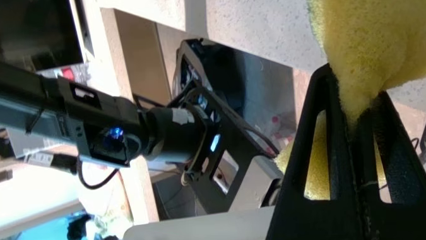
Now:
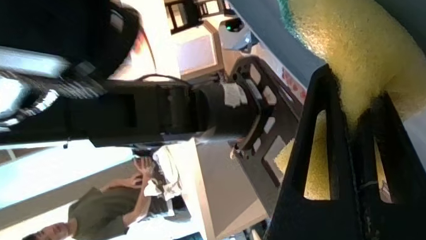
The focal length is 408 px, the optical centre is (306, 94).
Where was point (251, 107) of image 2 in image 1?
[198, 126]
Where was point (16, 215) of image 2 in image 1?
out of view
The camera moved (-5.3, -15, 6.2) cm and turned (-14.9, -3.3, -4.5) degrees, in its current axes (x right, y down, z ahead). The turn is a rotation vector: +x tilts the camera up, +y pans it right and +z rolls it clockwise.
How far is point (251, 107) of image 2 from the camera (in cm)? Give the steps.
Match in image 1: (198, 126)
Lens distortion: small
With the camera's turn undone = (198, 126) rotated by (14.9, 3.3, 4.5) degrees = (223, 12)
Parallax in y = 12 - 107 = -95 px
Pixels from centre = 12 - 94 = -82 px
Depth = (focal length × move down - pixels from centre × move ahead) / parallax = (408 × (-15) - (-82) × 6.2) / (-95) = (-6120 - (-508.4)) / (-95) = -5611.6 / (-95) = 59.1 cm
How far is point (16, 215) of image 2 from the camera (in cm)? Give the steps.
Match in image 1: out of view, so can't triangulate
Depth by eye ≈ 335.0 cm
